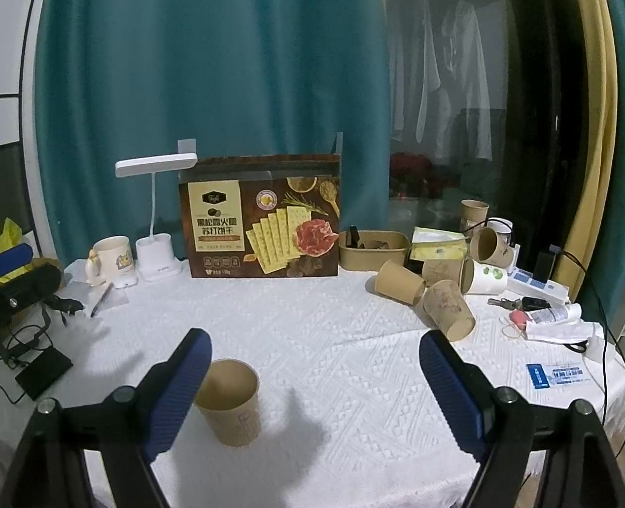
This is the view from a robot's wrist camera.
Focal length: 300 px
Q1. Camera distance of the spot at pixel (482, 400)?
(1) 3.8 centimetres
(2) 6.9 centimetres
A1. (2) 6.9 centimetres

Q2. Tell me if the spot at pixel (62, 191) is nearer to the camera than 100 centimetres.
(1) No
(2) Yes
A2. (2) Yes

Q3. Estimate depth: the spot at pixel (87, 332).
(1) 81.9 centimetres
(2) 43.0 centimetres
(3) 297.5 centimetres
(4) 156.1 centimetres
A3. (2) 43.0 centimetres

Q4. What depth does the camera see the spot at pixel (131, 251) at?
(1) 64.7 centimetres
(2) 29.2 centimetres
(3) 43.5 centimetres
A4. (1) 64.7 centimetres

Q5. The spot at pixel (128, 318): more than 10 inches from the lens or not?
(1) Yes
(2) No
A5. (1) Yes

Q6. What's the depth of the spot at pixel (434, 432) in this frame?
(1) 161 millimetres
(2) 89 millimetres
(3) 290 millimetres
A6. (3) 290 millimetres

